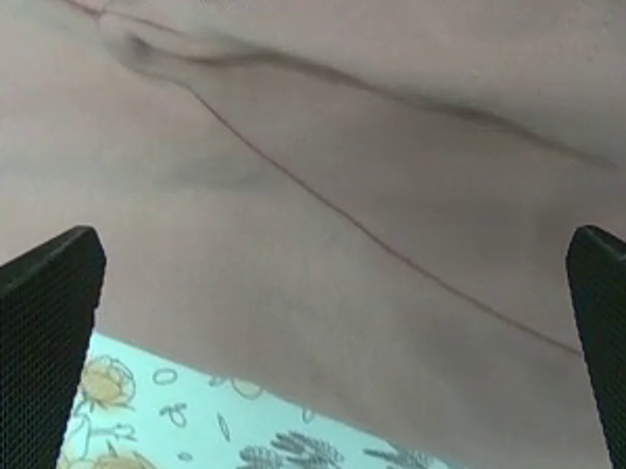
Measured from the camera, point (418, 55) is 173 millimetres away.
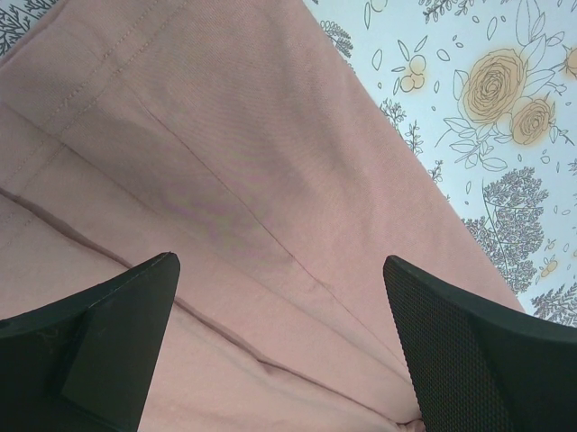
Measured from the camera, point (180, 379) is 236 millimetres away.
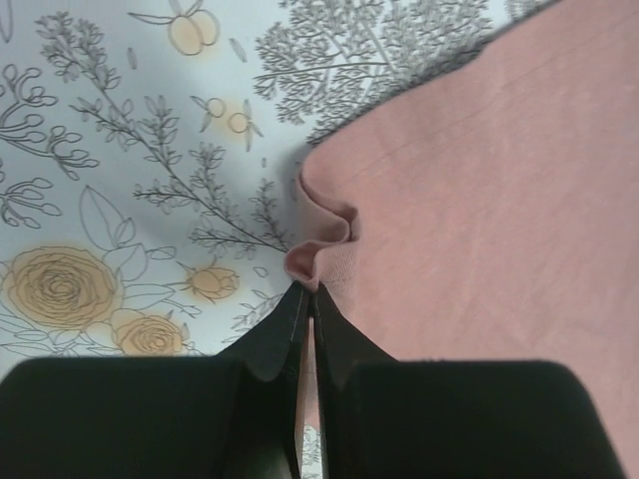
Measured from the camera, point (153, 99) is 125 millimetres away.
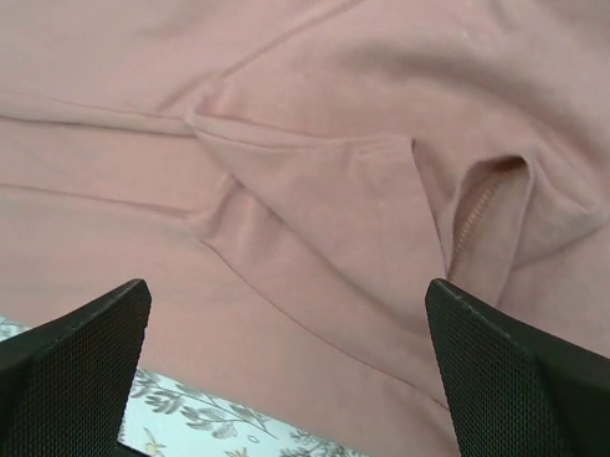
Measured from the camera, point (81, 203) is 313 millimetres away.
